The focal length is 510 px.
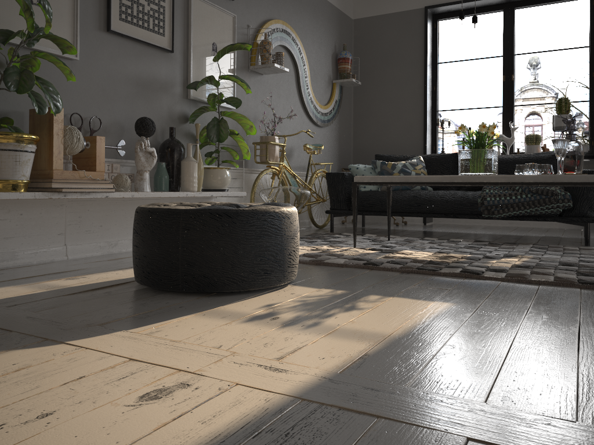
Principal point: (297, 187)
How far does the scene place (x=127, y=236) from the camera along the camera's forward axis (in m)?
3.38

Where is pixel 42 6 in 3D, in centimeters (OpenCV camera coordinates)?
(-113, -80, 227)

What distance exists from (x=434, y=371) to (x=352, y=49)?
19.4ft

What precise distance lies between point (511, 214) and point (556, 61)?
33857 millimetres

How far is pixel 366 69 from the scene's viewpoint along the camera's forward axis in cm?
655

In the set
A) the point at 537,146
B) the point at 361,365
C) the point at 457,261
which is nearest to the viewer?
the point at 361,365

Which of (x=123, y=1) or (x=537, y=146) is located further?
(x=537, y=146)

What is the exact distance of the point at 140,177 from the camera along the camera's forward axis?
323cm

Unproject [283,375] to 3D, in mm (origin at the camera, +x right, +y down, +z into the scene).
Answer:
(-29, 416, 1137)

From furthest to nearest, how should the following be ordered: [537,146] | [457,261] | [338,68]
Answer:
[338,68] > [537,146] > [457,261]

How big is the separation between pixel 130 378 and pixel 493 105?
37.1m

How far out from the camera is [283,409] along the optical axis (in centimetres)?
96

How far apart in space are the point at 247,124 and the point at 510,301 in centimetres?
257

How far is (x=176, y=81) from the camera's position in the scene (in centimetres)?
377

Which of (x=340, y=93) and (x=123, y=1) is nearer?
(x=123, y=1)

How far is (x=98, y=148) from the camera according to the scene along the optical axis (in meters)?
2.85

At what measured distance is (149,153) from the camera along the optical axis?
3.27m

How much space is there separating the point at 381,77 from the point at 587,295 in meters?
4.75

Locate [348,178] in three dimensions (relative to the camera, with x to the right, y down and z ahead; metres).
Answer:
(0.49, -0.08, 4.92)

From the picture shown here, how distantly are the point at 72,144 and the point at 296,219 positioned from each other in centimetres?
131

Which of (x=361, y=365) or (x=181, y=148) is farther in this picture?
(x=181, y=148)

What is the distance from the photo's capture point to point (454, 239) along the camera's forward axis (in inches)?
161

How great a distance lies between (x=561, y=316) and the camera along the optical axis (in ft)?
5.59
